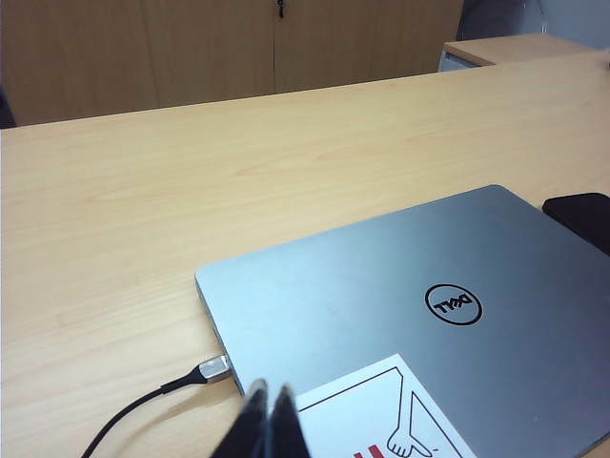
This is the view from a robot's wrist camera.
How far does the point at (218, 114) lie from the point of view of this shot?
It's 62.3 cm away.

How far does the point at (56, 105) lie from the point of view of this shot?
It's 161.7 cm away.

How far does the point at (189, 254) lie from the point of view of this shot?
It's 37.7 cm away.

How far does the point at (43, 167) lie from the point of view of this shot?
It's 48.4 cm away.

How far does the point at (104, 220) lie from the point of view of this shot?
It's 41.1 cm away.

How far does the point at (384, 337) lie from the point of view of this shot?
It's 28.8 cm away.

